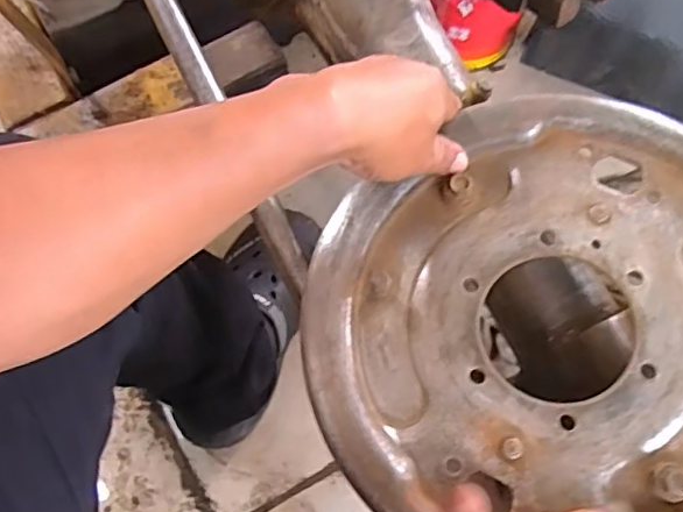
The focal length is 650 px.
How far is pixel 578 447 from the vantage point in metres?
0.37

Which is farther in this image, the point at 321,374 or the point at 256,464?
the point at 256,464

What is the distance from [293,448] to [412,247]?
380 millimetres

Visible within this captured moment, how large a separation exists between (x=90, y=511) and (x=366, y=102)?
26.4 cm

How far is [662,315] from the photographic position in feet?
1.29

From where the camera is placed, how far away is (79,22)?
707mm

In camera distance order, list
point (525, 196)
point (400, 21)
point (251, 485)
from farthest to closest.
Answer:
1. point (251, 485)
2. point (400, 21)
3. point (525, 196)

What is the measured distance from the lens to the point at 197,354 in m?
0.54

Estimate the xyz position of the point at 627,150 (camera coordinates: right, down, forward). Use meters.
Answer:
(0.182, -0.066, 0.426)

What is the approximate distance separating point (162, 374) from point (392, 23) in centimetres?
32.6

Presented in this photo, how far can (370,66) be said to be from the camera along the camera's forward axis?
0.36 meters

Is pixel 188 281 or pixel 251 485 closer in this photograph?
pixel 188 281

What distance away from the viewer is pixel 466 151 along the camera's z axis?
429 millimetres

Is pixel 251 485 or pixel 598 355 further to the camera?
pixel 251 485

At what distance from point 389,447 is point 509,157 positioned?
7.98 inches

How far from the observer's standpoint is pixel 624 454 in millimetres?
367

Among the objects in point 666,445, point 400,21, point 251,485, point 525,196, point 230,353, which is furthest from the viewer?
point 251,485

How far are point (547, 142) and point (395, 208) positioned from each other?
0.354ft

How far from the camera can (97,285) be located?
0.886 feet

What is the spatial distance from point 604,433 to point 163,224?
0.890ft

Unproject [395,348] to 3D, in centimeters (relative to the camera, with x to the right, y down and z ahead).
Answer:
(3.3, 5.8, 39.9)

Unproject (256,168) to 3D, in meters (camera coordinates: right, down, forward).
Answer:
(-0.040, -0.040, 0.306)

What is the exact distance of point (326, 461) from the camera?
70.5 cm
